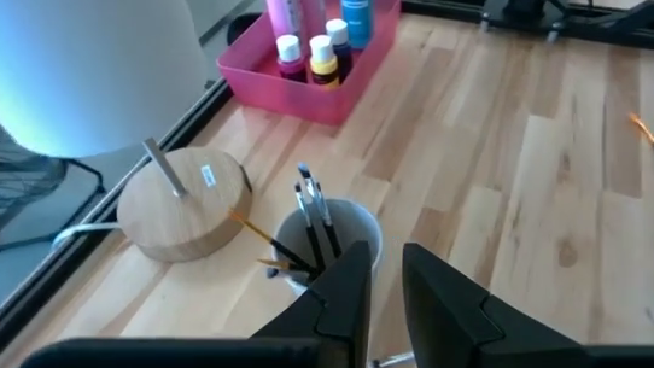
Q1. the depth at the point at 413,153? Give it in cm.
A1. ~48.2 centimetres

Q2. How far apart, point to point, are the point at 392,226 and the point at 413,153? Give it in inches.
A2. ~4.3 inches

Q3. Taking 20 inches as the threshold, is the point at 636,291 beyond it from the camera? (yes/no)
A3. no

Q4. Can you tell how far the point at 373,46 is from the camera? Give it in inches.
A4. ~21.6 inches

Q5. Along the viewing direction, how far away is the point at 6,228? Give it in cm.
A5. ~163.4 centimetres

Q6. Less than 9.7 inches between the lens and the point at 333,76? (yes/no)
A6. no

